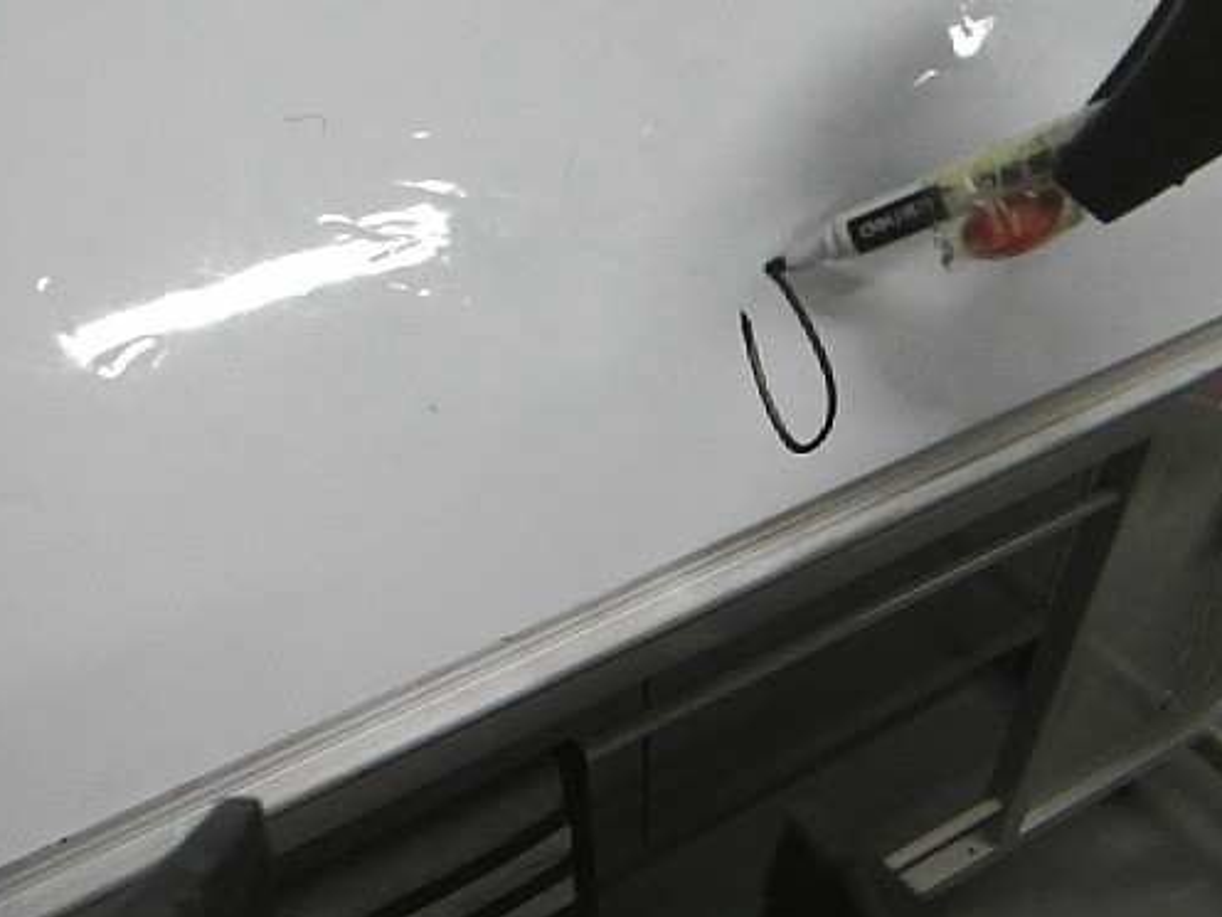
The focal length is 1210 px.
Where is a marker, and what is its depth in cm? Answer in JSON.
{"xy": [994, 203], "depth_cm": 34.2}
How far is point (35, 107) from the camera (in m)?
0.31
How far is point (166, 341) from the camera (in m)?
0.33
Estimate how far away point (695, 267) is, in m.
0.38
